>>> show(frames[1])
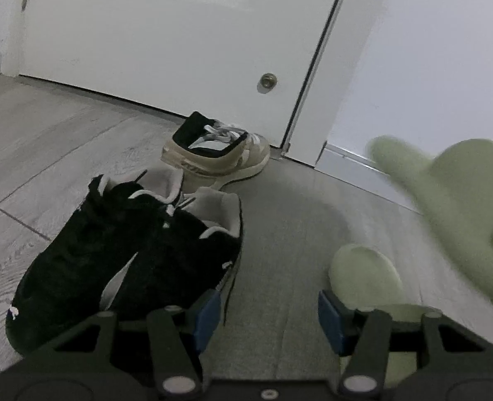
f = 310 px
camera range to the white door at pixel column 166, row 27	53 centimeters
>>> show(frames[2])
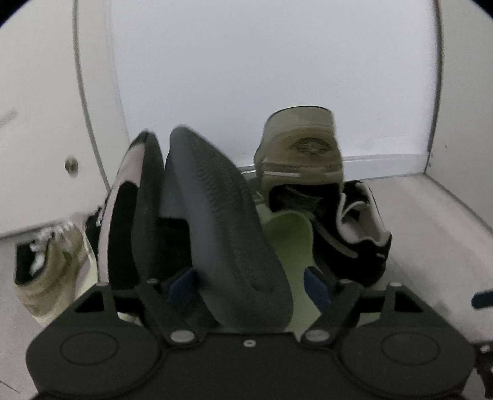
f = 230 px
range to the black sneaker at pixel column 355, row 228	28 centimeters
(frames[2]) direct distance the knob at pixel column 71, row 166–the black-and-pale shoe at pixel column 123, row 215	28 centimeters
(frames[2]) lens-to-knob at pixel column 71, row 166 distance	34 centimeters
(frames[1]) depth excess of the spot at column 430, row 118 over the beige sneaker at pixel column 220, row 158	11 centimeters
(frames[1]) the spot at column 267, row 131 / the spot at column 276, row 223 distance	24 centimeters
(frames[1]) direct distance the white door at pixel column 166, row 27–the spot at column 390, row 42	42 centimeters
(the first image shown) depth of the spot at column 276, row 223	43 centimeters
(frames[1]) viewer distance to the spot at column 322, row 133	57 centimeters
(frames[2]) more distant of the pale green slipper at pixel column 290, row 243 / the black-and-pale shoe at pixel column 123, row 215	The pale green slipper
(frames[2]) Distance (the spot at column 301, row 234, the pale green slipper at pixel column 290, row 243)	2 centimeters
